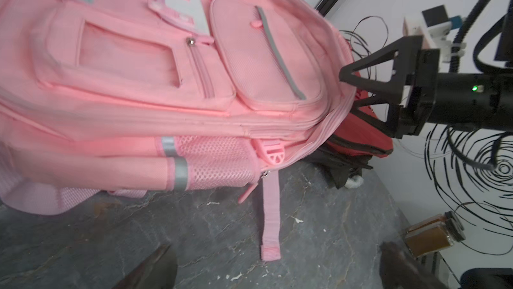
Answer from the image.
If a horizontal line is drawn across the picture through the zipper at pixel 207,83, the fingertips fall below it.
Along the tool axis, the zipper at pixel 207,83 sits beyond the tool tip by 15.9 cm.
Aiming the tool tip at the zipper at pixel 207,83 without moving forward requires 7.3 cm to the left and 2.7 cm up.
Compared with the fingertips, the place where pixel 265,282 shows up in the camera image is lower.
